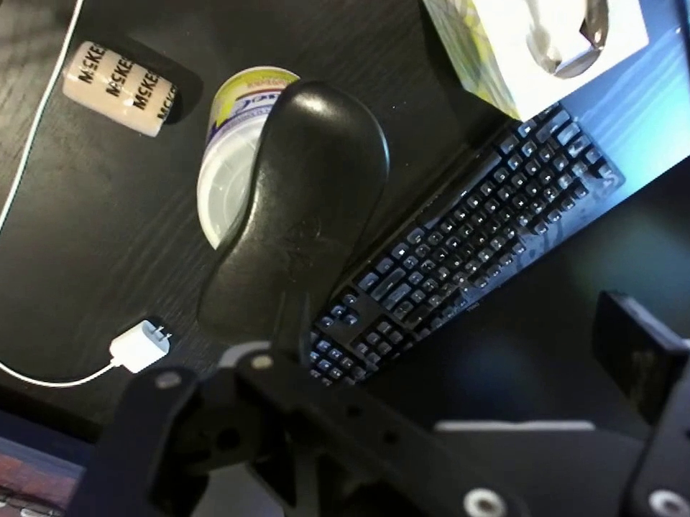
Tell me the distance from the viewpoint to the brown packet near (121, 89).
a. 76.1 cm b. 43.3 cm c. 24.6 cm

b.

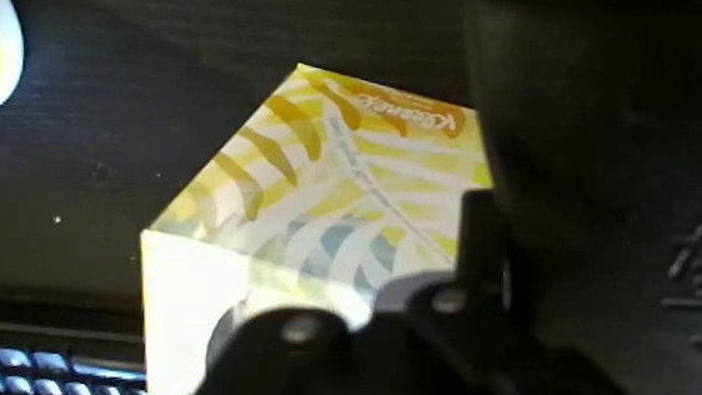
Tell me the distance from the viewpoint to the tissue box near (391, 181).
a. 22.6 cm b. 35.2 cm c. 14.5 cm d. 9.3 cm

b.

